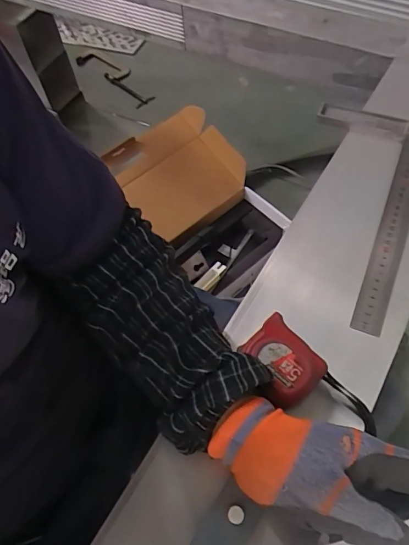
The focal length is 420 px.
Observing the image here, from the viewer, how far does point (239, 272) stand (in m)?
1.072

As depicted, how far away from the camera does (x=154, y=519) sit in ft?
1.119

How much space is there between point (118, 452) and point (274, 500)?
0.180 metres

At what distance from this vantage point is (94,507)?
389 millimetres

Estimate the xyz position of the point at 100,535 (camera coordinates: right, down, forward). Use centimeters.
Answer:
(-8.4, 21.2, 33.9)

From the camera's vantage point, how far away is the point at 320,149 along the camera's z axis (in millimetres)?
1255

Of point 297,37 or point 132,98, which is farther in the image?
point 132,98

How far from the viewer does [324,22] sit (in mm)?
752

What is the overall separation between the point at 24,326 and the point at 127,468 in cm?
18.8

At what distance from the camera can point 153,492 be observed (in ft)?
1.148

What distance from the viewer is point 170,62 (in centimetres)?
162.1

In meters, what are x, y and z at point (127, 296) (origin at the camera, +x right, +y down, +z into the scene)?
(-0.068, 0.021, 0.370)

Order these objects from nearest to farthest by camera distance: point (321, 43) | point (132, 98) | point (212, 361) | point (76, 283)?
point (212, 361) → point (76, 283) → point (321, 43) → point (132, 98)

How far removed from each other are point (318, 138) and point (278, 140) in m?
0.156

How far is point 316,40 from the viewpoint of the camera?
73.4 centimetres

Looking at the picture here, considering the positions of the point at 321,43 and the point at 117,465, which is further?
the point at 321,43

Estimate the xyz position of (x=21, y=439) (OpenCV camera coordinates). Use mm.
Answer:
(-138, 126, 319)

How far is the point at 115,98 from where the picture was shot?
1.527 metres

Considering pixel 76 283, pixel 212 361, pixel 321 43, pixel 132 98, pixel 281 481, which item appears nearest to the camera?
pixel 281 481

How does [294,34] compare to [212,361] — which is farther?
[294,34]

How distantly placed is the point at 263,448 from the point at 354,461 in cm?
5.9

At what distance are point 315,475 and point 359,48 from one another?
0.707m

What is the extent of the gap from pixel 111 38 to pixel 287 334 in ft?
5.537
